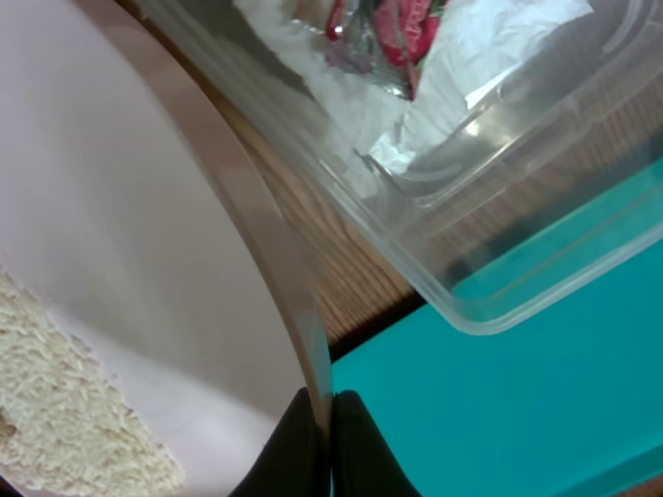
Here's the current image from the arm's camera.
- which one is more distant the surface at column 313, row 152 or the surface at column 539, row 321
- Looks like the surface at column 539, row 321.
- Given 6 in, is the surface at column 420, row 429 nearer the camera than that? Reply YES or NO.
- NO
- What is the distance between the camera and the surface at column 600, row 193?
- The camera is 10.6 in from the surface at column 600, row 193.
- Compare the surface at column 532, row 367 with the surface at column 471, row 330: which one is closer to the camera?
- It looks like the surface at column 471, row 330 is nearer.
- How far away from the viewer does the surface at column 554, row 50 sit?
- 9.0 in, roughly.
